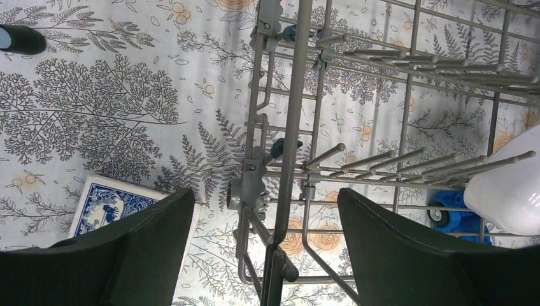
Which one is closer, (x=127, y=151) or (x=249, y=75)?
(x=127, y=151)

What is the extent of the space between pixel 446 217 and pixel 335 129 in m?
0.153

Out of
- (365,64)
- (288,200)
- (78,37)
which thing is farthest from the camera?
(365,64)

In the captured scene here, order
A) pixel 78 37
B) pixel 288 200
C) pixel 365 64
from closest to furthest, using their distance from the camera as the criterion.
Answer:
pixel 288 200 → pixel 78 37 → pixel 365 64

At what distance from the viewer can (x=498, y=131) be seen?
13.01 inches

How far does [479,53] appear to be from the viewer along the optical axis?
314mm

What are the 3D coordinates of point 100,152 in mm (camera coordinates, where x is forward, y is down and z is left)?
(224, -3, 141)

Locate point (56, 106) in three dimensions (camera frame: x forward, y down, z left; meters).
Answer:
(0.214, -0.039, 0.170)

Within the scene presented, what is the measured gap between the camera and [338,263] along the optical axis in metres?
0.287

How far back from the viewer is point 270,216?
26.5 cm

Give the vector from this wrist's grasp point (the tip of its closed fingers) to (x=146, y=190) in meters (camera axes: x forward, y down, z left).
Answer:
(0.069, 0.009, 0.098)

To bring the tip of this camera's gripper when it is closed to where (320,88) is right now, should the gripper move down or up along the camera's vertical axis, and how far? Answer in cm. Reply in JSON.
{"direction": "up", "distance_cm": 7.7}

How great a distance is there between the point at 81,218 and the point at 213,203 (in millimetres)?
102

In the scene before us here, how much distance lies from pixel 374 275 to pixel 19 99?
0.882 feet

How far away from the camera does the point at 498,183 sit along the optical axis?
212 millimetres

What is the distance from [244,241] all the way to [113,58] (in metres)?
0.182

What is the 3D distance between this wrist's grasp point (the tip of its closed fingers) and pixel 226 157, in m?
0.109

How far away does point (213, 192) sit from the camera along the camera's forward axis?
0.249 metres

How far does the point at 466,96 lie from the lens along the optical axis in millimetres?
314

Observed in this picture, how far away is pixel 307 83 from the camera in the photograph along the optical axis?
0.264 metres

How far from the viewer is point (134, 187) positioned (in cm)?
21.6

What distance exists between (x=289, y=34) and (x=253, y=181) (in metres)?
0.085

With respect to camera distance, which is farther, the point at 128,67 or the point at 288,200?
the point at 128,67

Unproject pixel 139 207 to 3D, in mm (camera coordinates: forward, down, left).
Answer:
(217, 41, 105)

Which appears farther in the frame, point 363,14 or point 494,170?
point 363,14

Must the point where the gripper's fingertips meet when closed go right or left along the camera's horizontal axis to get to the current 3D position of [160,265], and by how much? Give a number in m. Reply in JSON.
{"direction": "left", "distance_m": 0.040}

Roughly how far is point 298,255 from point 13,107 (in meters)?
0.271
